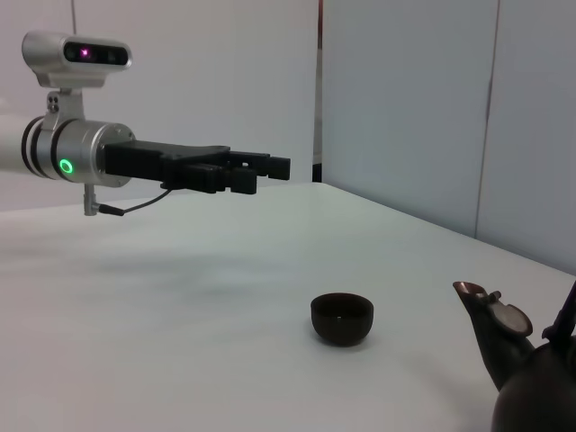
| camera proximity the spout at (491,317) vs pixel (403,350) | spout at (491,317) |
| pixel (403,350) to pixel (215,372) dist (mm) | 147 |
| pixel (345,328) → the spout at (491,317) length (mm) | 143 |
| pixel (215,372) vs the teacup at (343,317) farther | teacup at (343,317) |
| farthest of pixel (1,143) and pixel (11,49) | pixel (11,49) |
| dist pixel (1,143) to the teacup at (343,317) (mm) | 328 |
